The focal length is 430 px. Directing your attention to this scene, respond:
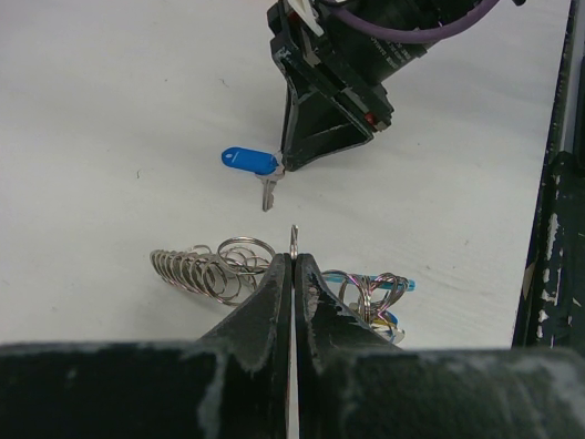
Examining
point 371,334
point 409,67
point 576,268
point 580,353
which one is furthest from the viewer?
point 409,67

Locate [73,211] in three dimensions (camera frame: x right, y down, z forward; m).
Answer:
(-0.170, -0.007, 0.336)

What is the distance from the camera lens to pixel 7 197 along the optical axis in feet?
1.125

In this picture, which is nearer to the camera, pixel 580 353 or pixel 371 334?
pixel 371 334

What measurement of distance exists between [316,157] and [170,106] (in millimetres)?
159

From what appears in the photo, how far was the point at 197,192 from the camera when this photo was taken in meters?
0.349

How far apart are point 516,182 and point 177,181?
284 millimetres

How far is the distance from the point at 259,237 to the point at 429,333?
0.445 feet

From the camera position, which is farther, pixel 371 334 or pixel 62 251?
pixel 62 251

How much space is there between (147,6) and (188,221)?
332mm

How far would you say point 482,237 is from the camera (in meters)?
0.326

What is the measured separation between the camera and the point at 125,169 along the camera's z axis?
362 mm

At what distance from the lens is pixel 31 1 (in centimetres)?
51.8

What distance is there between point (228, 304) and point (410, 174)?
0.612 feet

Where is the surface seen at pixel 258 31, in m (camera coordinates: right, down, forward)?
(-0.039, -0.214, 0.486)

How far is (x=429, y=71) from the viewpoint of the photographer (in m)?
0.447

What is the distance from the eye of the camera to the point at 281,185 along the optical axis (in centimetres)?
35.4

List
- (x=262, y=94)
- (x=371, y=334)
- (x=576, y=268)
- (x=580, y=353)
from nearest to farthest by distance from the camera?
(x=371, y=334)
(x=580, y=353)
(x=576, y=268)
(x=262, y=94)

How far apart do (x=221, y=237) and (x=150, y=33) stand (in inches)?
11.54

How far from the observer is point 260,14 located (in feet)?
1.663

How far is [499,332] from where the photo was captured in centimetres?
28.4

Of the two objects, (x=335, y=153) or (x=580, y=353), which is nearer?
(x=580, y=353)

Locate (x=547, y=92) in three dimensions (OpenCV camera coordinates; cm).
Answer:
(26.2, -13.0, 43.1)
